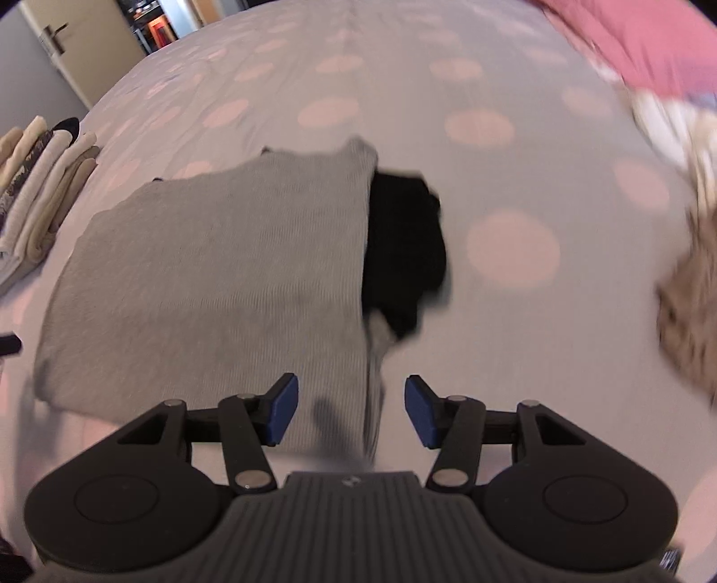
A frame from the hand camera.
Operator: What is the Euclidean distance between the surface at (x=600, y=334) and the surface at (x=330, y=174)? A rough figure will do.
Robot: 26 cm
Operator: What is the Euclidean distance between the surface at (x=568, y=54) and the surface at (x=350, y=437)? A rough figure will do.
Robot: 64 cm
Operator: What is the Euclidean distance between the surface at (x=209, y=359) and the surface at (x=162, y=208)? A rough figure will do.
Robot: 21 cm
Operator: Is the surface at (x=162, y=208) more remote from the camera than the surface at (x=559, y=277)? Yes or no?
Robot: Yes
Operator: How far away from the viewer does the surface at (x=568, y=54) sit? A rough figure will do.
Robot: 36 cm
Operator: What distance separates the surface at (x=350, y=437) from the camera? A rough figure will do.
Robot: 18 cm
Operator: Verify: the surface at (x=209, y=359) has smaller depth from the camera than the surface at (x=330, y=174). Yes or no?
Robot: Yes
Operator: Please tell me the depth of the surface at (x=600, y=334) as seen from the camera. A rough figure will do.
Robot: 18 cm
